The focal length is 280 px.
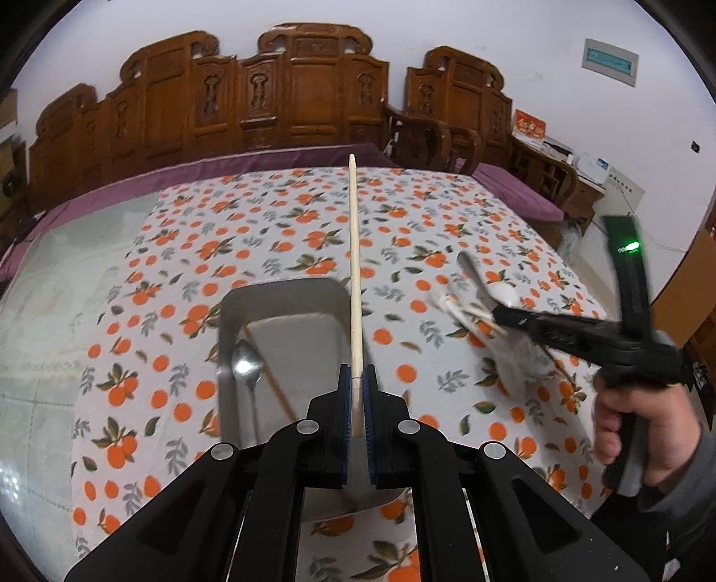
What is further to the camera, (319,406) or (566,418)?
(566,418)

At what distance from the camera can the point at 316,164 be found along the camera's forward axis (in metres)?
0.923

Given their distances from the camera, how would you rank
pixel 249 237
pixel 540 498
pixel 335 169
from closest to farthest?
pixel 540 498, pixel 249 237, pixel 335 169

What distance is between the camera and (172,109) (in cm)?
78.6

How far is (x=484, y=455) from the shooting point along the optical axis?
6.4 cm

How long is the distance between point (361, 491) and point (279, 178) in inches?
23.37

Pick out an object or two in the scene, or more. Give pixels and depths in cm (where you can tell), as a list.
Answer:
- orange-patterned tablecloth (268, 233): 40.2 cm
- metal spoon (245, 365): 23.2 cm
- steel tray (286, 291): 27.0 cm
- brown chopstick (268, 371): 24.8 cm
- pale wooden chopstick (353, 268)

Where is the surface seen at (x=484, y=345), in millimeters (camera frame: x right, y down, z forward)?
(151, 48, 301)

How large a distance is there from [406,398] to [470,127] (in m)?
1.544

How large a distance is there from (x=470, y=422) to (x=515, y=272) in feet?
0.960

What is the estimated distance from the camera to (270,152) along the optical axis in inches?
39.01

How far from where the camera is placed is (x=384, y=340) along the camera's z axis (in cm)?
29.2

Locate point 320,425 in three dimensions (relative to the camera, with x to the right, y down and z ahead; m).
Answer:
(-0.012, 0.037, 0.079)

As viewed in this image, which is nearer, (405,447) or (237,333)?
(405,447)

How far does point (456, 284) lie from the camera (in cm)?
37.0

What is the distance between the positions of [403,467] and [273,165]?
1.050 metres

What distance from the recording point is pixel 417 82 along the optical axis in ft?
3.340

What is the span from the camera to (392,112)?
0.976m
